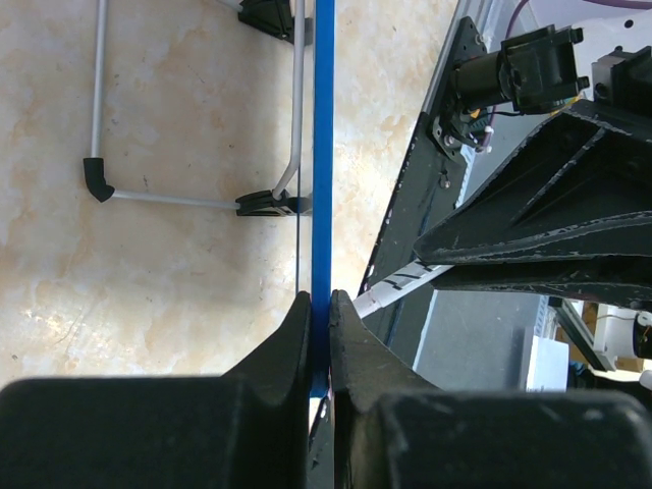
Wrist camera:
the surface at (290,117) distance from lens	369 mm
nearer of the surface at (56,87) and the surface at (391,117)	The surface at (56,87)
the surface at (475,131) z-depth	591 mm
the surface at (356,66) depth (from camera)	430 mm
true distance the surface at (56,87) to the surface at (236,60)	131 mm
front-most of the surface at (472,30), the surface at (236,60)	The surface at (236,60)
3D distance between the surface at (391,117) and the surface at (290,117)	149 mm
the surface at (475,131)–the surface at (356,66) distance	236 mm
